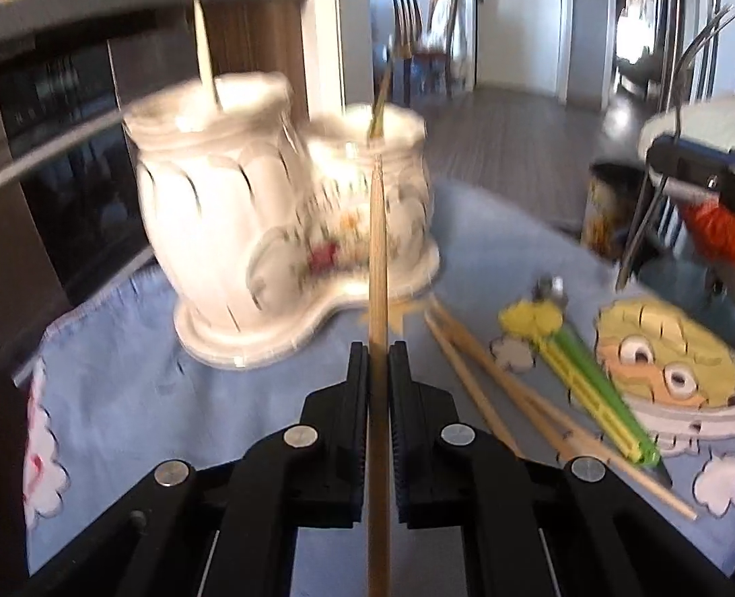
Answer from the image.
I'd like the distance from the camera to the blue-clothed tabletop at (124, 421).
200 millimetres.

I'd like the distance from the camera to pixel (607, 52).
2683 millimetres.

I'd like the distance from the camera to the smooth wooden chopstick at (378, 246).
152 millimetres.

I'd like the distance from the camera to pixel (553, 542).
66 millimetres.

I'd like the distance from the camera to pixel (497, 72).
3269 millimetres.

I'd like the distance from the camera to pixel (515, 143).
2109 millimetres.

